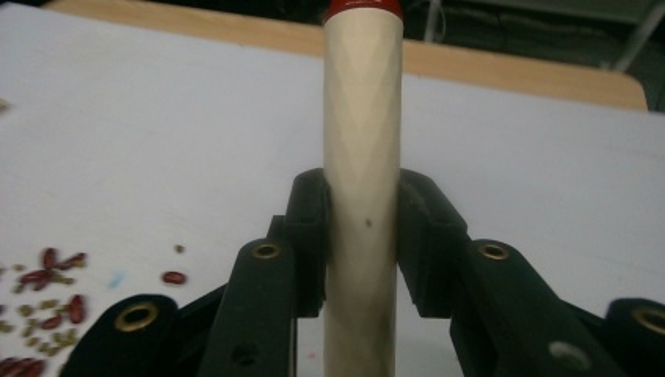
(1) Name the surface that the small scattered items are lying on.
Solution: A white tabletop or sheet
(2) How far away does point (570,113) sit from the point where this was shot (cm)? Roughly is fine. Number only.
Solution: 29
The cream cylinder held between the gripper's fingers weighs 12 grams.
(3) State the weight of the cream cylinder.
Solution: 12 grams
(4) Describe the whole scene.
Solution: A black two-fingered gripper holds an upright cream-coloured cylinder with a red top. Behind it is a white surface with a light brown edge, and dark red beans and smaller greenish-brown seeds are scattered at the lower left.
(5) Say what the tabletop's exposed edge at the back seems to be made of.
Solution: Wood or wood-look material
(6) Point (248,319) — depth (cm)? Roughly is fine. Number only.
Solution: 6
